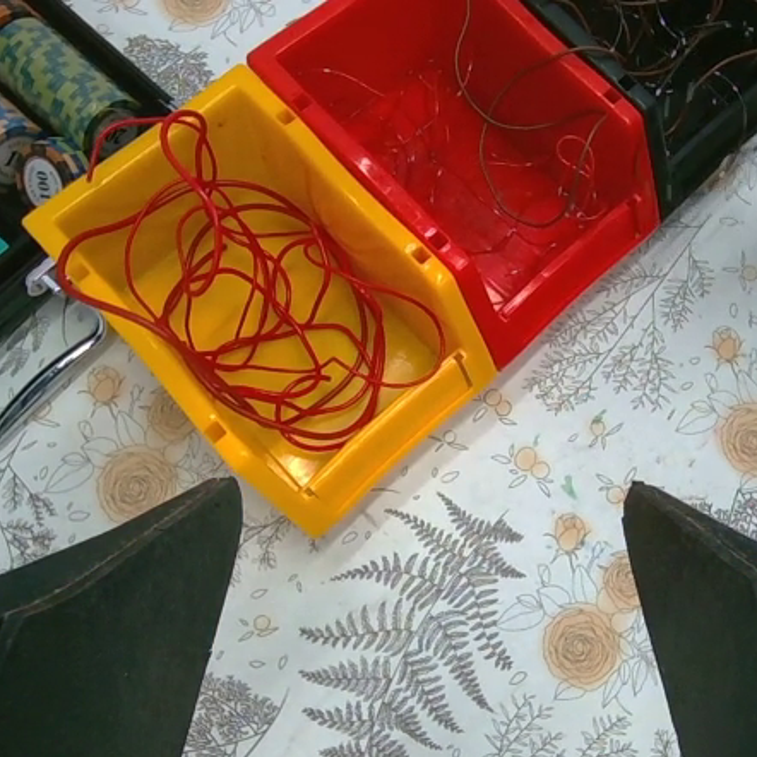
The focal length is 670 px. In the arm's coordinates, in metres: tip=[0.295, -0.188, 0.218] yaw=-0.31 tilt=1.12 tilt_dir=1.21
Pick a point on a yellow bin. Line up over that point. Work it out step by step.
Yellow bin: at (264, 144)
Going straight down, the gripper lands at: (401, 544)
Gap right in the image ≈ -0.070 m
Gap up in the image ≈ 0.182 m
Image right, in the arm's axes = (cos(yaw), sin(yaw)) = (cos(-0.31), sin(-0.31)) = (0.952, -0.305)
Image up, in the arm's axes = (-sin(yaw), cos(yaw)) = (0.305, 0.952)
Move = gap right × image right + gap up × image up = -0.070 × (0.952, -0.305) + 0.182 × (0.305, 0.952) = (-0.011, 0.195) m
Goal = tip + move = (0.295, -0.188) + (-0.011, 0.195) = (0.284, 0.007) m
Distance to move = √((-0.011)² + 0.195²) = 0.195 m
Lined up already (within 0.02 m)? 0.195 ≥ 0.02, so no
